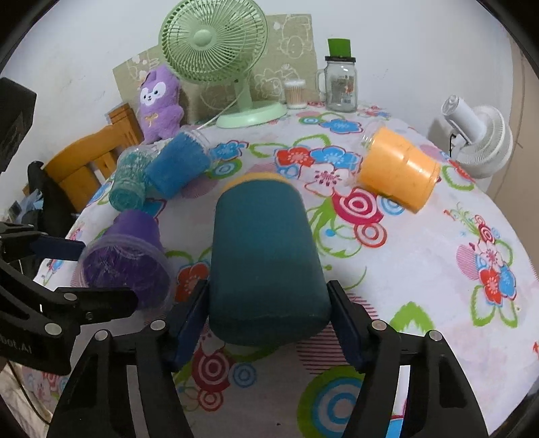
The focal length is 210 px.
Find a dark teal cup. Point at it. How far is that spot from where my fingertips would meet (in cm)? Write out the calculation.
Where the fingertips would meet: at (269, 287), depth ≈ 12.9 cm
Dark teal cup: at (266, 263), depth ≈ 9.7 cm
Ahead = object depth − fingertip depth = 9.7 − 12.9 = -3.2 cm
Right of the fingertips ≈ -0.2 cm
Down from the fingertips ≈ -2.1 cm
Total distance = √(ahead² + right² + down²) = √((-3.2)² + (-0.2)² + (-2.1)²) = 3.8 cm
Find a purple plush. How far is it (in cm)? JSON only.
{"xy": [160, 101], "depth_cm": 40.1}
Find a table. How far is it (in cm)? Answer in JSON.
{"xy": [421, 270], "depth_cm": 12.9}
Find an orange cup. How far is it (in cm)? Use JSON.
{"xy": [398, 172], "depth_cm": 15.2}
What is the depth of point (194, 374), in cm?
10.6
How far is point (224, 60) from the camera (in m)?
0.272
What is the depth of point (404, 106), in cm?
48.8
